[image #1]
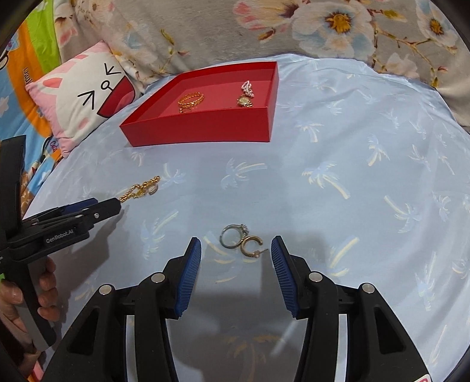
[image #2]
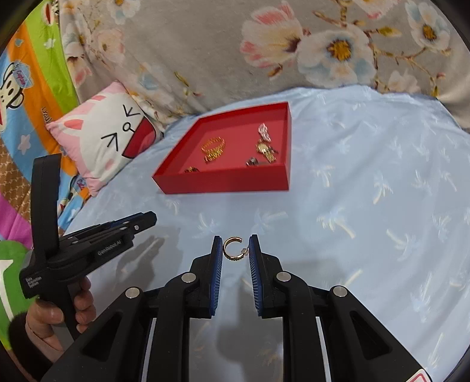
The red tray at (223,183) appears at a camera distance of 0.285 metres.
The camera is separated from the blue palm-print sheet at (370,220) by 0.181 metres.
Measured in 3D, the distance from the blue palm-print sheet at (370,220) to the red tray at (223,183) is 0.215 metres.
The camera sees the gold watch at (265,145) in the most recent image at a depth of 0.347 metres.
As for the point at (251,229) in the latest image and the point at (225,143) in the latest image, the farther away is the point at (225,143) in the latest image.
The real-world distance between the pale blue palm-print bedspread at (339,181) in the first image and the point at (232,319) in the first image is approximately 0.158 metres.
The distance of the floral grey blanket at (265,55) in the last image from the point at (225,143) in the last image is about 0.276 metres.
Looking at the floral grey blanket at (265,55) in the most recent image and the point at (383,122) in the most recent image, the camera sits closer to the point at (383,122) in the most recent image.
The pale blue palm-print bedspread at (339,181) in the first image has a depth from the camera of 0.166 metres.
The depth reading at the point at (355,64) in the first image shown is 0.319 metres.
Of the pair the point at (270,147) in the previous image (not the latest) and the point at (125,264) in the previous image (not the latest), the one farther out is the point at (270,147) in the previous image (not the latest).
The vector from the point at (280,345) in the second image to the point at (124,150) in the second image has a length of 0.664 metres.
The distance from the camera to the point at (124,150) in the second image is 0.547 metres.
